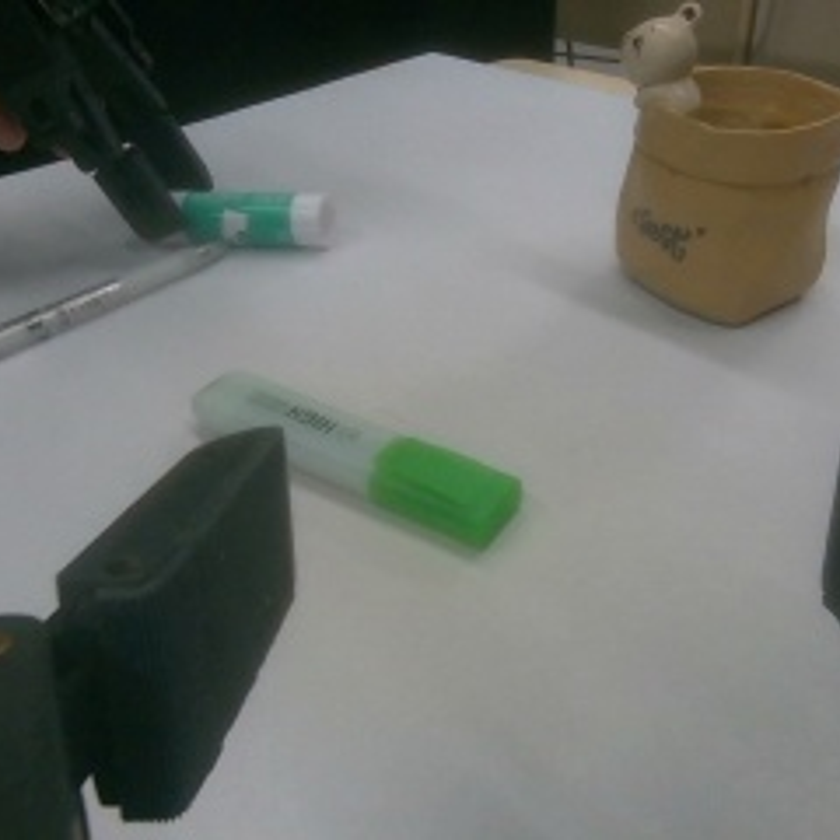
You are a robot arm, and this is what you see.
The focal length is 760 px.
Input: For someone facing the lens head-on, which arm, right or left, would have to reach across their body to touch the tan pouch-shaped cup?
Output: Right.
Input: Someone directly in front of the camera, looking back at it, wants to face the tan pouch-shaped cup. Should they turn right or left?
Output: Left.
